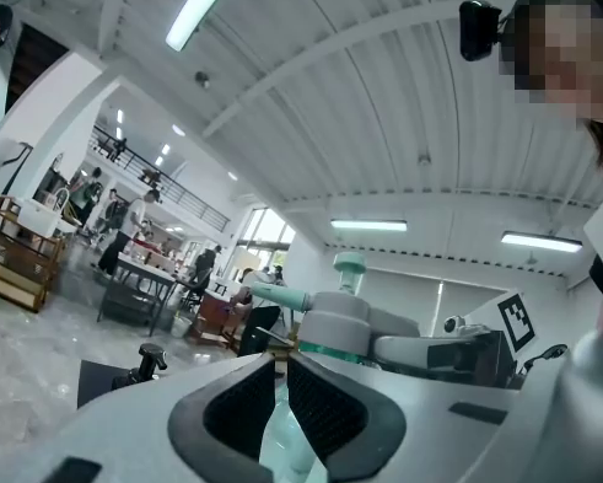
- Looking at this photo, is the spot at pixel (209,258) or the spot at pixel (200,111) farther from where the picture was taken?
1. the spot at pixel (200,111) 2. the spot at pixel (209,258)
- 2
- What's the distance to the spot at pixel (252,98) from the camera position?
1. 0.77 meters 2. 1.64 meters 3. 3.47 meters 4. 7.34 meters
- 2
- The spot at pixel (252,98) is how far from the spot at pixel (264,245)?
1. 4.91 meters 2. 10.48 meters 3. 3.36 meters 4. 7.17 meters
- 3
